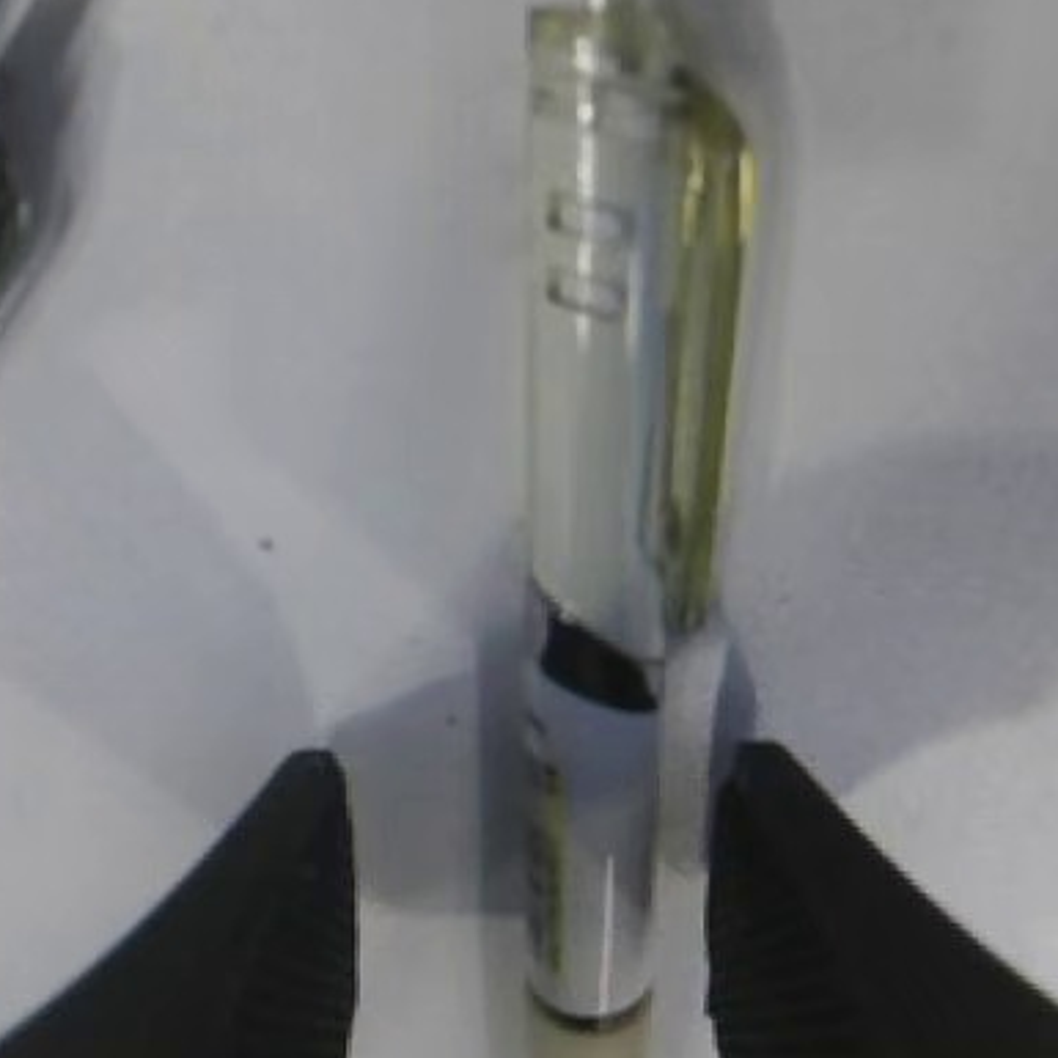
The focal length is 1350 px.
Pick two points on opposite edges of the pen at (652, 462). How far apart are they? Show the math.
True size ≈ 1.5 cm
Opposite edges: (527, 462), (723, 463)
Size in pixels = sqrt((723 - 527)^2 + (463 - 462)^2) = 196 px
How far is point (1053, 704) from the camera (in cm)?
11.7
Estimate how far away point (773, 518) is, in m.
0.110
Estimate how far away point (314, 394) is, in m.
0.106
